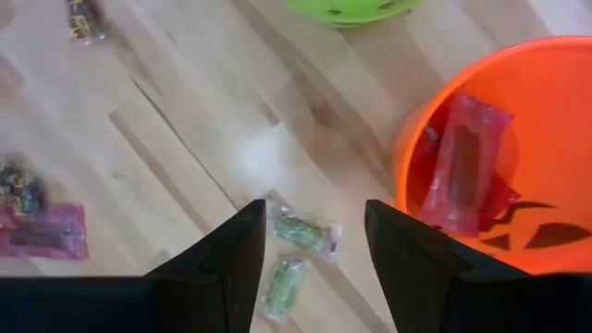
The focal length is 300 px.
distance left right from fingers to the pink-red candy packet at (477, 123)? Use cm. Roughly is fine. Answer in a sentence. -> The lateral move that lines the hand up with the pink-red candy packet at (477, 123) is 14 centimetres right.
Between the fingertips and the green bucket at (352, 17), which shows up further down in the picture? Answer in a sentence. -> The fingertips are further down in the picture.
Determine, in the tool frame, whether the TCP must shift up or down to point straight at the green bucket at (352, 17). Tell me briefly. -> It's up in the gripper's frame.
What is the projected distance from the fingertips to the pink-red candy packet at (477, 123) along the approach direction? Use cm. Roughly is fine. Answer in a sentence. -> Looking down the gripper's axis, the fingertips are behind the pink-red candy packet at (477, 123) by 15 centimetres.
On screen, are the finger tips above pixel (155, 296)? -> Yes.
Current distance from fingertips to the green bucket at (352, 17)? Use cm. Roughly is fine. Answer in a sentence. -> Measured at the fingertips, my distance to the green bucket is 14 centimetres.
